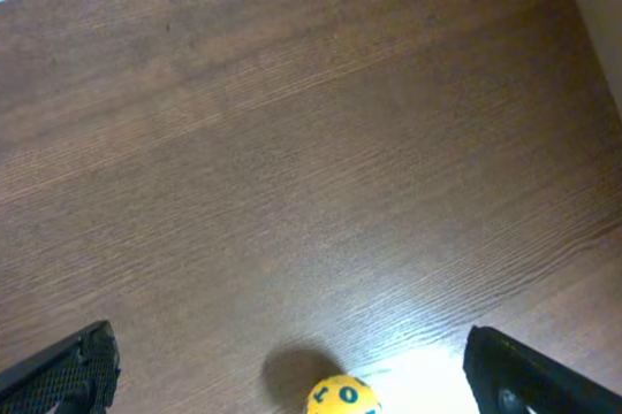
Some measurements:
1. Looking at the gripper, is the yellow ball off to its left or its right?
Right for the yellow ball.
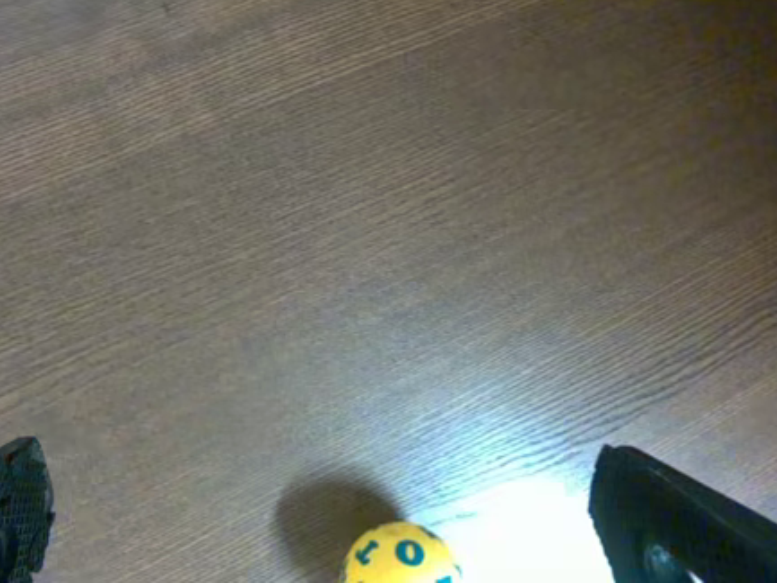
2. Looking at the gripper, is the yellow ball off to its left or its right?
Right for the yellow ball.
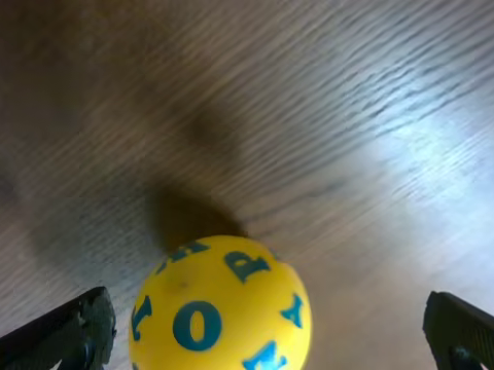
3. Looking at the gripper, is the yellow ball off to its left or its right?
Left for the yellow ball.
